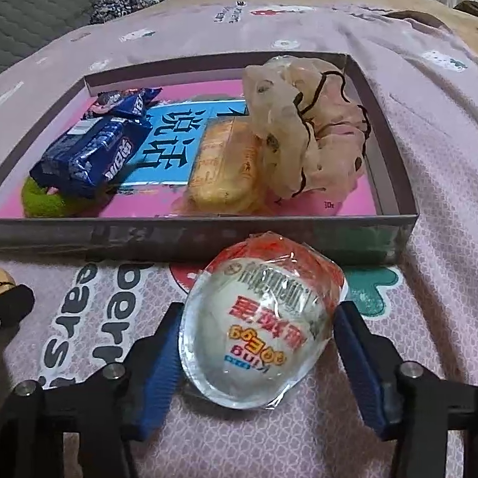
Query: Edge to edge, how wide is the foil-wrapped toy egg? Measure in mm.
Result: 52 mm
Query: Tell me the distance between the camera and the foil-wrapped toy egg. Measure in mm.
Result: 94 mm
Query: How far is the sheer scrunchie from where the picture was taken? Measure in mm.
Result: 135 mm
